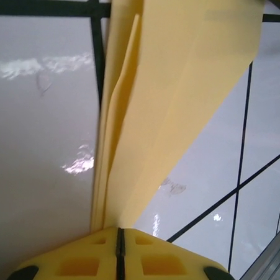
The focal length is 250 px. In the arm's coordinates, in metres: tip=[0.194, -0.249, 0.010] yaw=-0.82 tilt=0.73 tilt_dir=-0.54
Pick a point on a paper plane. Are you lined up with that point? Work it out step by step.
Paper plane: pixel (168, 93)
Spot straight below the gripper: (116, 236)
Error right in the picture ~ 0.024 m
Error up in the picture ~ 0.054 m
Picture right, in the arm's axes = (cos(yaw), sin(yaw)) = (cos(-0.82), sin(-0.82)) = (0.682, -0.731)
Picture up, in the arm's axes = (-sin(yaw), cos(yaw)) = (0.731, 0.682)
Move = error right * picture right + error up * picture up = 0.024 * (0.682, -0.731) + 0.054 * (0.731, 0.682) = (0.056, 0.019) m
Goal = tip + move = (0.194, -0.249) + (0.056, 0.019) = (0.250, -0.230) m
Distance to move = sqrt(0.056**2 + 0.019**2) = 0.059 m
Lined up (within 0.02 m)? 0.059 >= 0.02, so no
